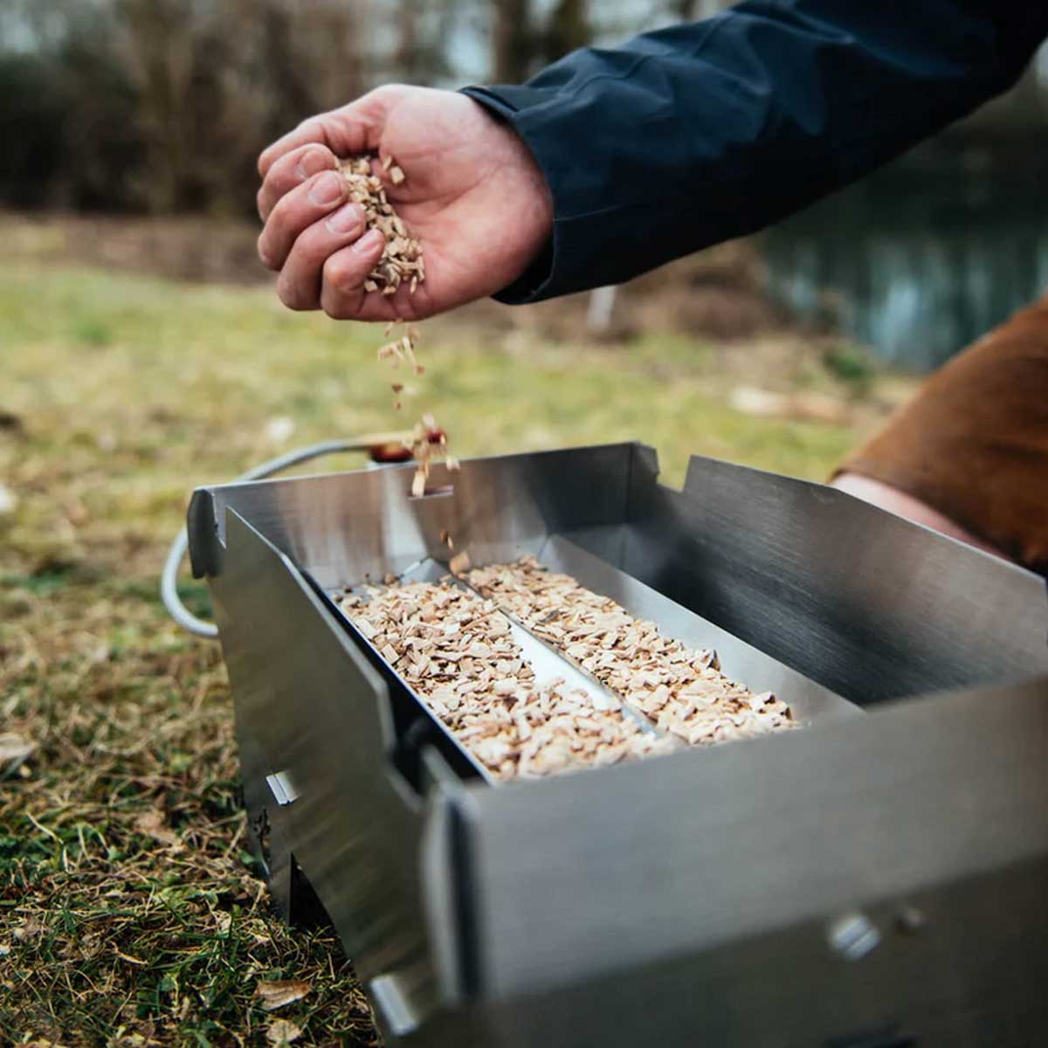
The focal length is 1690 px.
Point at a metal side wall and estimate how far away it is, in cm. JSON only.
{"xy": [321, 763], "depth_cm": 56.8}
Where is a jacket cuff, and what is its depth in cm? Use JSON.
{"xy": [554, 246], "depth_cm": 69.1}
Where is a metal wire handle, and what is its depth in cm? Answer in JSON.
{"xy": [183, 535], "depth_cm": 72.8}
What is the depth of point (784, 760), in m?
0.486
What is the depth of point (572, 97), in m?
0.681
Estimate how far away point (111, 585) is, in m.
0.979
